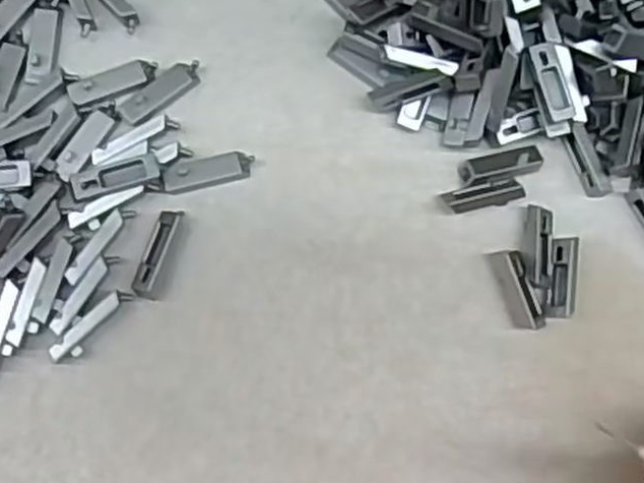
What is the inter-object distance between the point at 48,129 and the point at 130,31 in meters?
0.039

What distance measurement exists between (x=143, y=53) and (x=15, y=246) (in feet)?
0.224

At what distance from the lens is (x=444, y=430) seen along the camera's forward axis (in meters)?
0.223

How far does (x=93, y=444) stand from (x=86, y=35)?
0.388 feet

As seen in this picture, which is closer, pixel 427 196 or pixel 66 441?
pixel 66 441

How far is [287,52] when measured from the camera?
0.790 ft

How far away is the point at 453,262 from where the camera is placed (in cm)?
23.4

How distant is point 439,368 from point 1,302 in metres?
0.123

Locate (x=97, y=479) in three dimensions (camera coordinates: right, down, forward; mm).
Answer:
(-61, 64, 212)

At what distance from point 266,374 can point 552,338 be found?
0.085 m

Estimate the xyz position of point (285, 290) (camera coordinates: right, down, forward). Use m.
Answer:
(-0.010, 0.014, 0.227)

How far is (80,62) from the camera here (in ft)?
0.754

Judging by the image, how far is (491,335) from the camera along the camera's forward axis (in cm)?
22.9

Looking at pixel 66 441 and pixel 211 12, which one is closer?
pixel 66 441

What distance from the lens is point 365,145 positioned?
237 millimetres

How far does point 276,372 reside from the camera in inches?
8.77

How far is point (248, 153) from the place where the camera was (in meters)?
0.233

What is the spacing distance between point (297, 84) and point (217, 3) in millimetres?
35

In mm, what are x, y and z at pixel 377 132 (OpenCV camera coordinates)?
(17, -33, 238)

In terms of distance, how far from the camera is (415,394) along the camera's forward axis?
0.735 feet
